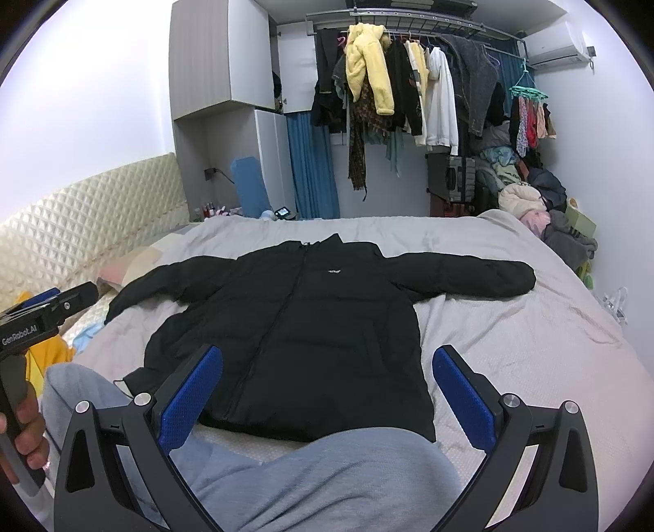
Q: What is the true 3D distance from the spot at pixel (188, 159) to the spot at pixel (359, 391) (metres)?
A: 1.75 meters
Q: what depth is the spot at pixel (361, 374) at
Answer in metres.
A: 0.37 meters
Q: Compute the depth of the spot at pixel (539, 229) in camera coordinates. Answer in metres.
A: 1.26 meters
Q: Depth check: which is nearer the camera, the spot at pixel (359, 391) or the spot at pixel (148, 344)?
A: the spot at pixel (359, 391)
